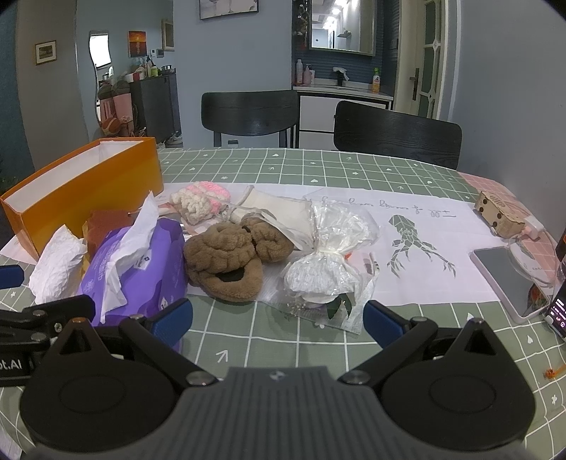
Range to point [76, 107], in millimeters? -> Approx. 1794 millimeters.
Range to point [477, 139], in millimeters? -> Approx. 748 millimeters.
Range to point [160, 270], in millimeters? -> Approx. 219 millimeters.
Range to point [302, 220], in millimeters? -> Approx. 403 millimeters.
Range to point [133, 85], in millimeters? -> Approx. 2308 millimeters.
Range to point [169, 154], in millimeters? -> Approx. 682 millimeters.
